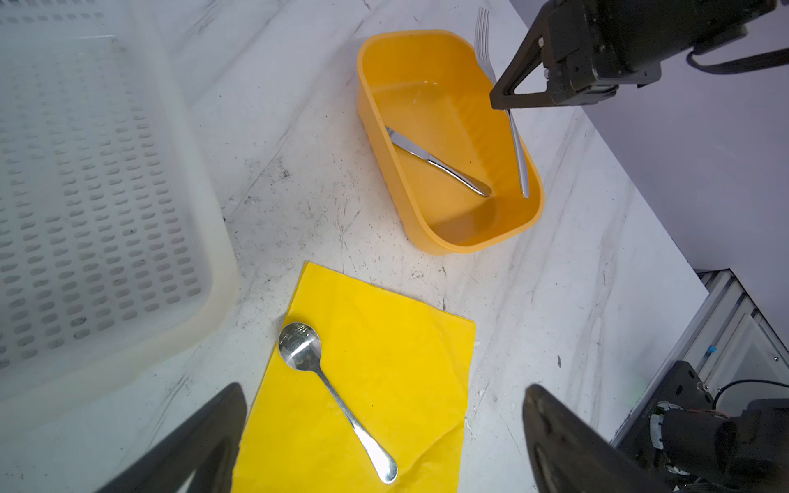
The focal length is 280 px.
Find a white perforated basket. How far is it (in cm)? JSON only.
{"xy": [85, 170], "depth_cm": 24.7}
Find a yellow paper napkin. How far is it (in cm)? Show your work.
Position in the image: (384, 341)
Opposite edges: (263, 376), (467, 400)
Size in pixels = sqrt((467 - 263)**2 + (400 - 376)**2) = 205 px
True size ~ 20.3 cm
Distance from the camera = focal length * true size / size in pixels = 280 * 20.3 / 205 = 27.7 cm
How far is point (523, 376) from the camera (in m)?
0.318
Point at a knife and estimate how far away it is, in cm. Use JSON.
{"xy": [435, 162], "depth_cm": 35.1}
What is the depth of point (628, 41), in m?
0.160
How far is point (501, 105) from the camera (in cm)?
24.9
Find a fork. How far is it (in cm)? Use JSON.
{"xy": [522, 164], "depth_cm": 31.0}
